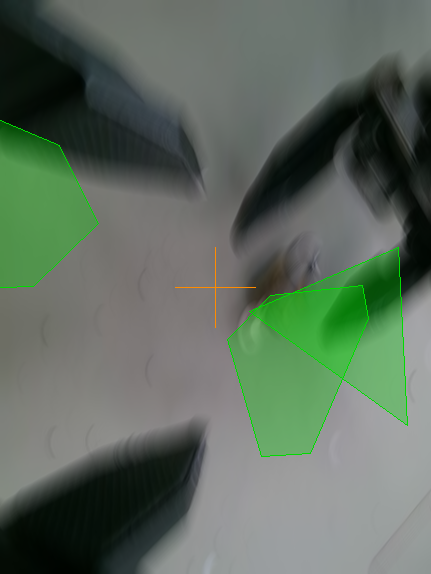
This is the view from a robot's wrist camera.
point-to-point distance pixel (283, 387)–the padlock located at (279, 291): 0.056 m
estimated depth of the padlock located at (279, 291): 0.176 m
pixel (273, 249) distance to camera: 0.185 m
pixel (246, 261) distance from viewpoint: 0.180 m
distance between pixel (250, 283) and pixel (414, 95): 0.106 m
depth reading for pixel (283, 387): 0.194 m
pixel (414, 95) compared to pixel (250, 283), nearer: Pixel (414, 95)
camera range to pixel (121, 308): 0.152 m
